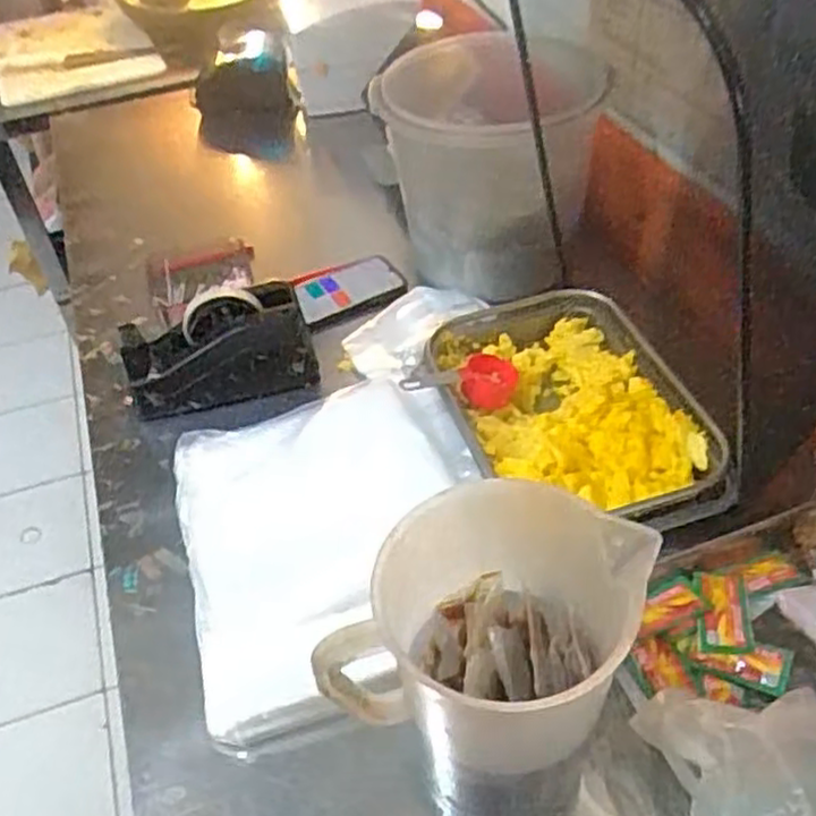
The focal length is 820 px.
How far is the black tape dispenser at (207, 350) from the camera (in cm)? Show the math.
Opposite edges: (126, 379), (310, 332)
True size ≈ 20.2 cm
Size in the image = sqrt((310 - 126)^2 + (379 - 332)^2) = 190 px
Distance from the camera = focal length * true size / size in the image = 820 * 20.2 / 190 = 87.2 cm
